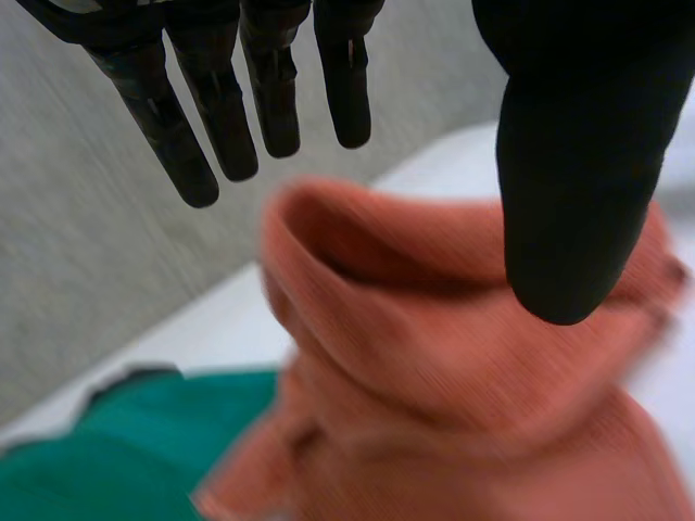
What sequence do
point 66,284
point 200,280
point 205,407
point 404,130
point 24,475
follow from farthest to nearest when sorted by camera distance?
1. point 404,130
2. point 200,280
3. point 66,284
4. point 205,407
5. point 24,475

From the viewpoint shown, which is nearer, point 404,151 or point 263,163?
point 263,163

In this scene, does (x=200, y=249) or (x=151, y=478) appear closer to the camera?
(x=151, y=478)

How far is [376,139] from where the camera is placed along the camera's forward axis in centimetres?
85.7

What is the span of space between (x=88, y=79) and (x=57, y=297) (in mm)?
299

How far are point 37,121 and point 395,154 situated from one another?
0.608 m

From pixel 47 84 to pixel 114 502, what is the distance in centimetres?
54.0

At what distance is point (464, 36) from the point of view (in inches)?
38.35

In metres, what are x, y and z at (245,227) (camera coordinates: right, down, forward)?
(-0.172, -0.062, 0.717)

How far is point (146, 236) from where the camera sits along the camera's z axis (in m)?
0.630

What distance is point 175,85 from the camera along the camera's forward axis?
63.5 centimetres

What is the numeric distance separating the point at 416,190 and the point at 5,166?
0.554m

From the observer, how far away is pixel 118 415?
0.325m

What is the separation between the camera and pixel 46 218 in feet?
1.833

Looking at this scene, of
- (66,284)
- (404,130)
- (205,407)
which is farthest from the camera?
(404,130)

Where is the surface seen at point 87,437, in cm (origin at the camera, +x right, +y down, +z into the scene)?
(-18.0, 12.0, 29.0)

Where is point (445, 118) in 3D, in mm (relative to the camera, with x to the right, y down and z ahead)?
(220, -330, 963)

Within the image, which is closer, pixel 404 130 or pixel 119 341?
pixel 119 341

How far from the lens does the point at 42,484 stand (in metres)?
0.257

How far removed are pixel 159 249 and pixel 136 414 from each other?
364 mm

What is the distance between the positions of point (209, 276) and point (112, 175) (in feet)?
0.663

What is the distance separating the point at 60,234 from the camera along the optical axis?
0.569 meters

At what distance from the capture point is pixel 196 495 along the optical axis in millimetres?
269
